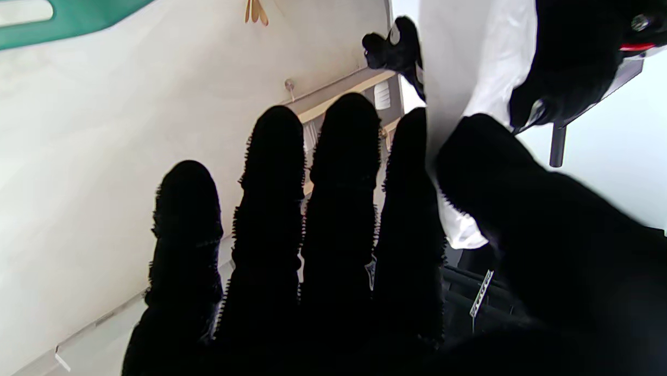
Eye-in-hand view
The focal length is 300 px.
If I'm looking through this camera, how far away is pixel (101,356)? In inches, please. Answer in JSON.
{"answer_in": 23.5}

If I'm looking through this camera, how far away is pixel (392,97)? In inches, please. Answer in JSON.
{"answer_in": 45.6}

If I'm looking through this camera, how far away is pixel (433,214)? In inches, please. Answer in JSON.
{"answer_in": 3.9}

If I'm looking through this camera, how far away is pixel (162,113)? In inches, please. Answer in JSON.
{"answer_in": 23.6}

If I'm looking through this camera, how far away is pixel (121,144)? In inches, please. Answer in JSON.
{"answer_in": 22.1}

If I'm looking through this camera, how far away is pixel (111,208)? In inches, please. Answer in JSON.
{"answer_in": 22.5}

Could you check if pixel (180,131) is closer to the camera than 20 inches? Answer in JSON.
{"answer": false}

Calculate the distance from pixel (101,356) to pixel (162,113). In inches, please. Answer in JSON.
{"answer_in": 20.3}

